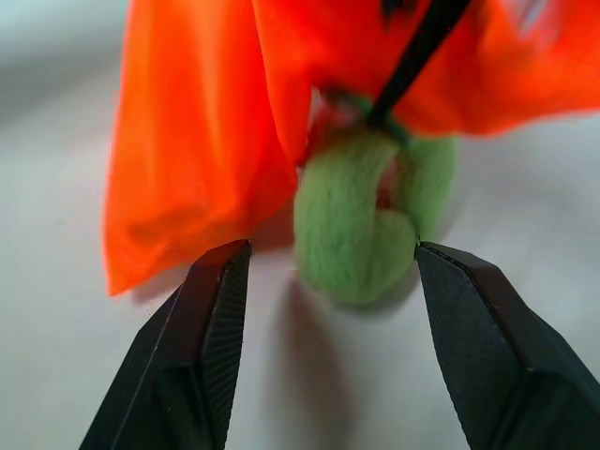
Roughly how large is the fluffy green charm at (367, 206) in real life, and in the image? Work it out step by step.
True size ≈ 4.6 cm
Edge pixels: (338, 301), (390, 136)
Size in pixels = √((390 − 338)² + (301 − 136)²) = 173 px
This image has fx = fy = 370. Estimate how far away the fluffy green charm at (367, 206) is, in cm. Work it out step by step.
Depth = focal length × true size / size in pixels = 370 × 4.6 / 173 = 9.8 cm
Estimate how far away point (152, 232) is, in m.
0.110
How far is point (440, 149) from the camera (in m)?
0.104
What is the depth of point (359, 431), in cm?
9.4
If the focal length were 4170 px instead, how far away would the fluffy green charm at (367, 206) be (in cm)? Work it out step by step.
Depth = focal length × true size / size in pixels = 4170 × 4.6 / 173 = 110.9 cm
